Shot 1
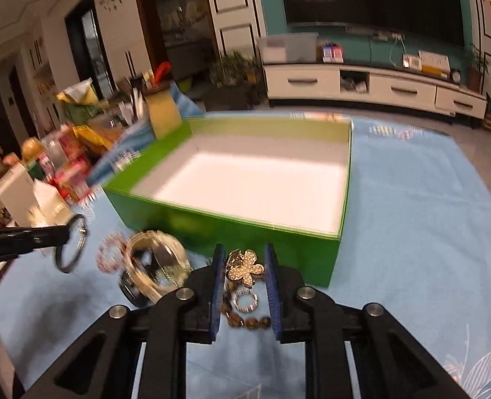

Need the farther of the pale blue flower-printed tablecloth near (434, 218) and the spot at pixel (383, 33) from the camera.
the spot at pixel (383, 33)
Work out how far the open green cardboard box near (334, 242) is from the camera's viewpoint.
14.2 cm
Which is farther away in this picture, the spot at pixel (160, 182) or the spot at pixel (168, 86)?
the spot at pixel (168, 86)
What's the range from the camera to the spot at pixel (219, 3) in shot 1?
149.9 cm
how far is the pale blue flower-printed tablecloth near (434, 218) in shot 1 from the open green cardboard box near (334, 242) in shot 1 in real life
18.8 cm
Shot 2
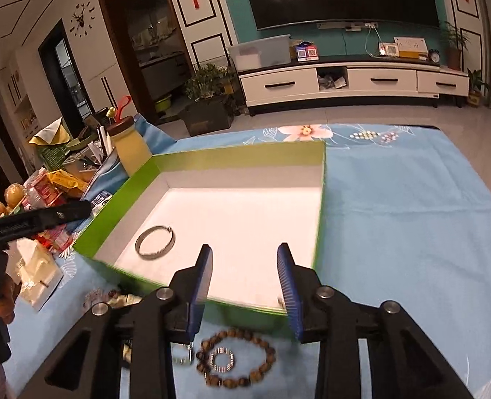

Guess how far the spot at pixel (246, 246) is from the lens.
25.6 cm
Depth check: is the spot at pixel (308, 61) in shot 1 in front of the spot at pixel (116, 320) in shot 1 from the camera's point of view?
no
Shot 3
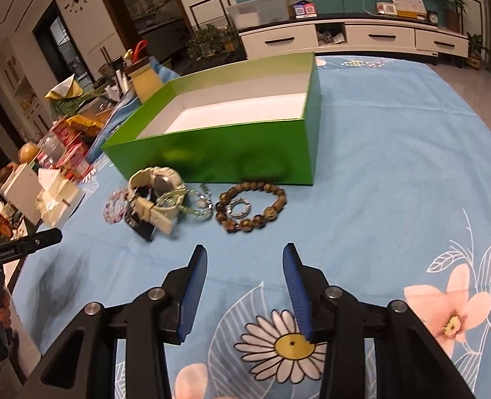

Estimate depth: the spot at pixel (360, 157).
21.6 cm
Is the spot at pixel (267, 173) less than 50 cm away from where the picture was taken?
yes
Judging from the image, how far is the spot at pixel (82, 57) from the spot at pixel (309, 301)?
352.6 cm
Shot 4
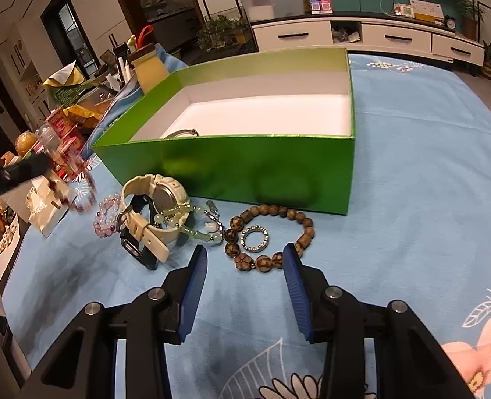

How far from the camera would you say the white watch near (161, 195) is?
19.3 cm
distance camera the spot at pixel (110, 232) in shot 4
22.6 cm
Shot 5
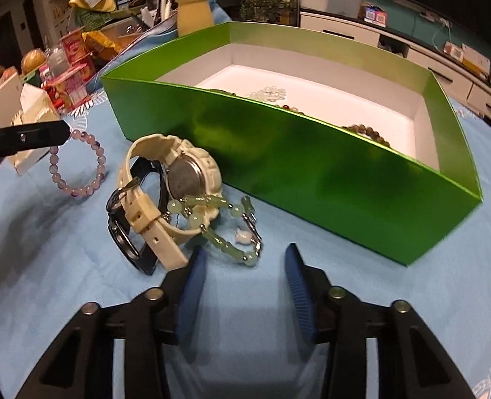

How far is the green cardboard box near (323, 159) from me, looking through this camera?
9.9 cm
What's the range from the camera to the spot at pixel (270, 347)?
9.9 cm
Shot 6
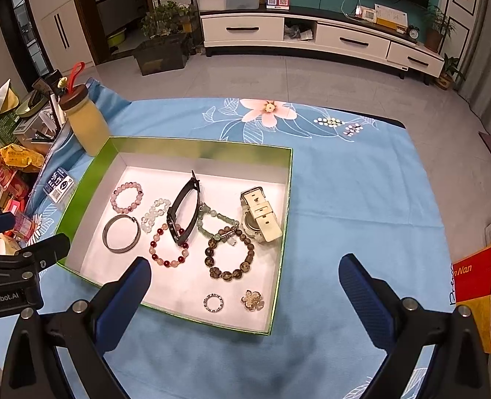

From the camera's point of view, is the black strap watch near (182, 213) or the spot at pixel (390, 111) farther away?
the spot at pixel (390, 111)
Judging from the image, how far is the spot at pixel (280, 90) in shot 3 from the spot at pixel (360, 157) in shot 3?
19.3 cm
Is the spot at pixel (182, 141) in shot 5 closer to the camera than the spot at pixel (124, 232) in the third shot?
yes
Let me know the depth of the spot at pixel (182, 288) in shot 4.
8.3 cm
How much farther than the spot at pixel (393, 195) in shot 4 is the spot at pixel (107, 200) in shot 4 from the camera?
10.1 cm
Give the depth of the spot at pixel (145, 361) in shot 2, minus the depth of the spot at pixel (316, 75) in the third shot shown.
-20.0 cm
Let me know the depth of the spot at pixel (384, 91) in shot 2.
136.3 cm
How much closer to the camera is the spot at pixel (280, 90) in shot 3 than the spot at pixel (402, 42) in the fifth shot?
69.7 cm
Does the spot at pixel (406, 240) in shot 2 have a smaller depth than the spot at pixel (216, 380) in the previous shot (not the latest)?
no
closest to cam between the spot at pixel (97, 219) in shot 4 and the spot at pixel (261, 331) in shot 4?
the spot at pixel (261, 331) in shot 4
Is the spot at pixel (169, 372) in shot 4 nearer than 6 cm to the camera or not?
no
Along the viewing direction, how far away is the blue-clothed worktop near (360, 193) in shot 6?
31.0 cm
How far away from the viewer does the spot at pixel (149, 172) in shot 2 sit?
34.9 cm
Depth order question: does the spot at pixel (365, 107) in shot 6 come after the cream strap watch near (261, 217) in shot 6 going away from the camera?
yes
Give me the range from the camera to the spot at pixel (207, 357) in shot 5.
9.6 cm
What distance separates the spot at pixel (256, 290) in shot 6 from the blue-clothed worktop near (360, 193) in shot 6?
20.8 cm
